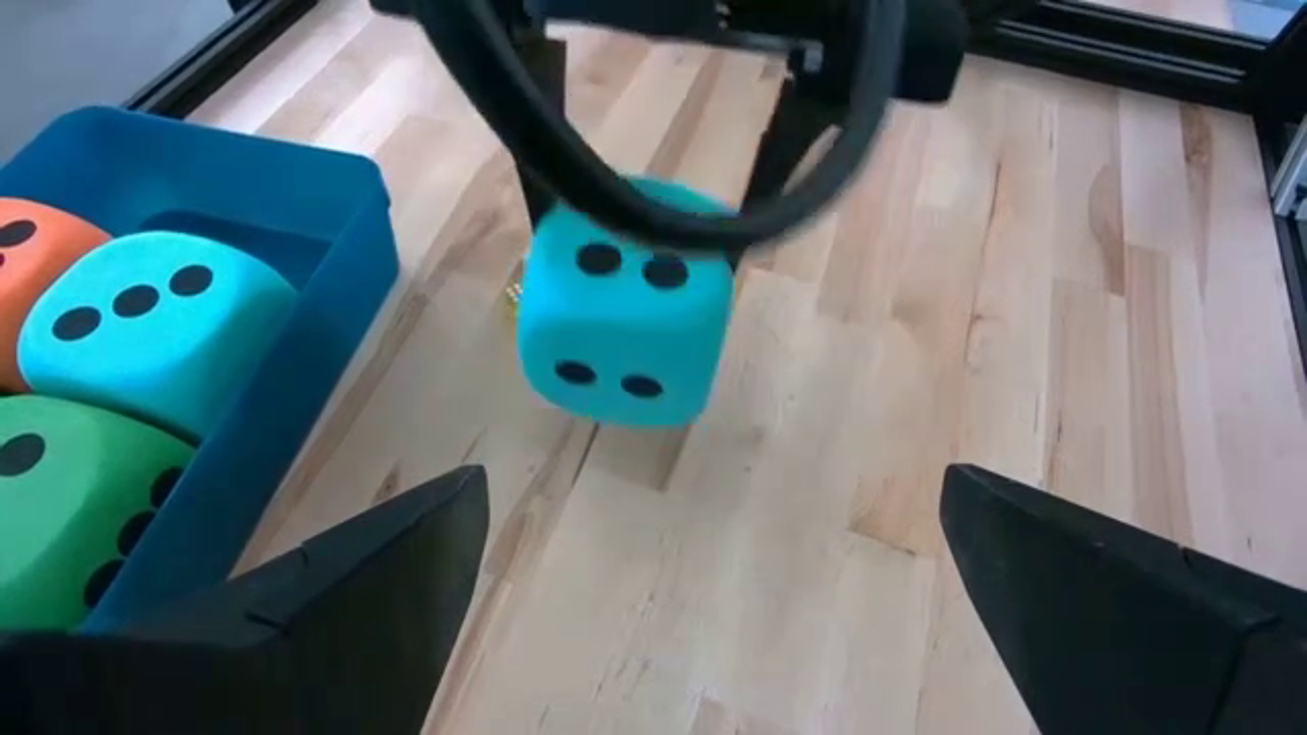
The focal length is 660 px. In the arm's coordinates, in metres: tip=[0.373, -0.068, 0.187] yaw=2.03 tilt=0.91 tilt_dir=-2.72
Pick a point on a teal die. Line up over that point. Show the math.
Teal die: pixel (623, 309)
Spot straight below the gripper: (663, 670)
Gap right in the picture: about -0.020 m
Gap up in the picture: about 0.104 m
Picture right, in the arm's axes = (cos(yaw), sin(yaw)) = (cos(2.03), sin(2.03)) = (-0.443, 0.896)
Picture up, in the arm's axes = (-sin(yaw), cos(yaw)) = (-0.896, -0.443)
Move = gap right * picture right + gap up * picture up = -0.020 * (-0.443, 0.896) + 0.104 * (-0.896, -0.443) = (-0.084, -0.064) m
New position = tip + move = (0.373, -0.068) + (-0.084, -0.064) = (0.289, -0.132) m
Length of the move = sqrt((-0.084)^2 + (-0.064)^2) = 0.106 m
Already lined up (within 0.02 m)? 0.106 >= 0.02, so no
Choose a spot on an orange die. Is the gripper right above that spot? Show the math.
Orange die: pixel (47, 237)
Spot straight below the gripper: (663, 670)
Gap right in the picture: about -0.276 m
Gap up in the picture: about 0.162 m
Picture right, in the arm's axes = (cos(yaw), sin(yaw)) = (cos(2.03), sin(2.03)) = (-0.443, 0.896)
Picture up, in the arm's axes = (-sin(yaw), cos(yaw)) = (-0.896, -0.443)
Move = gap right * picture right + gap up * picture up = -0.276 * (-0.443, 0.896) + 0.162 * (-0.896, -0.443) = (-0.023, -0.319) m
New position = tip + move = (0.373, -0.068) + (-0.023, -0.319) = (0.350, -0.387) m
Length of the move = sqrt((-0.023)^2 + (-0.319)^2) = 0.320 m
Lined up (within 0.02 m)? 0.320 >= 0.02, so no
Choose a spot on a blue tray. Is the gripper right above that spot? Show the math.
Blue tray: pixel (143, 172)
Spot straight below the gripper: (663, 670)
Gap right in the picture: about -0.306 m
Gap up in the picture: about 0.261 m
Picture right, in the arm's axes = (cos(yaw), sin(yaw)) = (cos(2.03), sin(2.03)) = (-0.443, 0.896)
Picture up, in the arm's axes = (-sin(yaw), cos(yaw)) = (-0.896, -0.443)
Move = gap right * picture right + gap up * picture up = -0.306 * (-0.443, 0.896) + 0.261 * (-0.896, -0.443) = (-0.098, -0.390) m
New position = tip + move = (0.373, -0.068) + (-0.098, -0.390) = (0.275, -0.458) m
Length of the move = sqrt((-0.098)^2 + (-0.390)^2) = 0.402 m
Lined up (within 0.02 m)? 0.402 >= 0.02, so no
